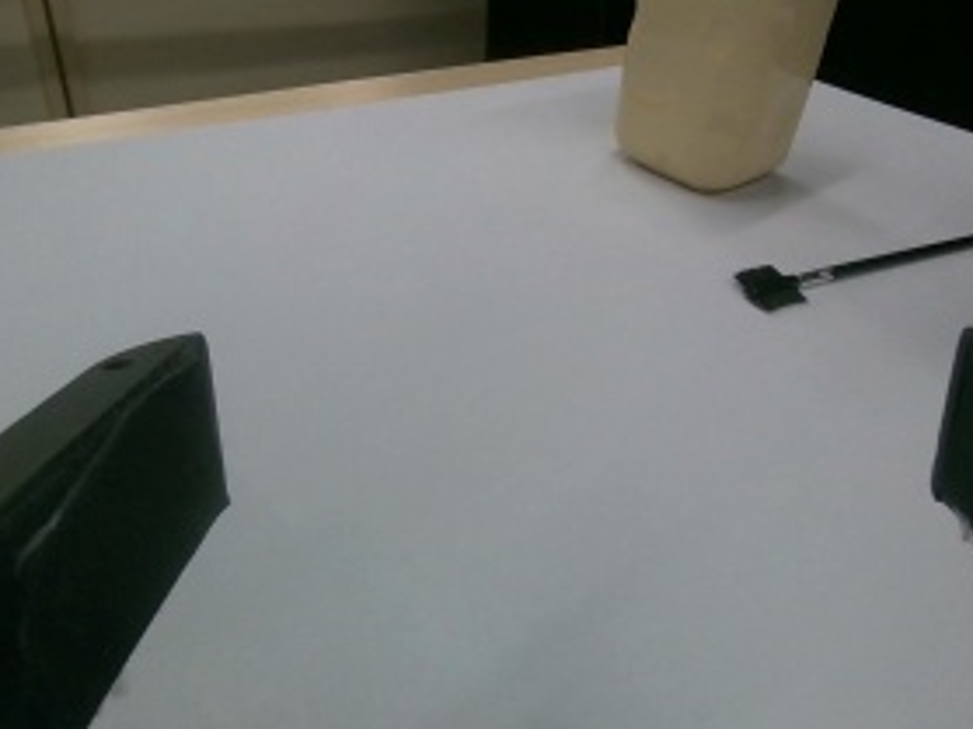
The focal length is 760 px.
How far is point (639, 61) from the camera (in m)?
0.399
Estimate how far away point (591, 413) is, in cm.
25.0
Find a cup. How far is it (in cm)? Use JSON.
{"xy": [723, 64], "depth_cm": 36.7}
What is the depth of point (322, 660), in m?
0.169
